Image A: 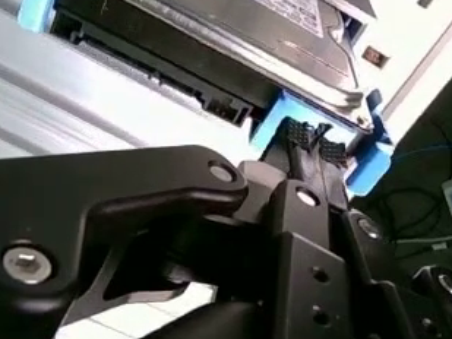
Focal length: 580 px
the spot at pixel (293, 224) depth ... 4.3 in
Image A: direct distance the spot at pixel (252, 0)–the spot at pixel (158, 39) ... 2.1 in
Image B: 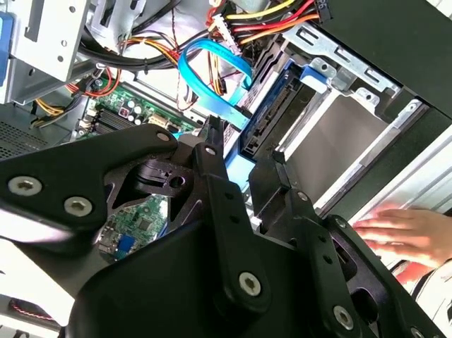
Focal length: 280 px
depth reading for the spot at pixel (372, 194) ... 7.8 in
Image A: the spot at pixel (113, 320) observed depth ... 17.5 in
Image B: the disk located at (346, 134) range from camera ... 9.7 in
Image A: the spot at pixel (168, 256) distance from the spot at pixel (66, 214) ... 1.1 in
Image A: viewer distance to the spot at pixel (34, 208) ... 3.3 in
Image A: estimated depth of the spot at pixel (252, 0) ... 8.2 in
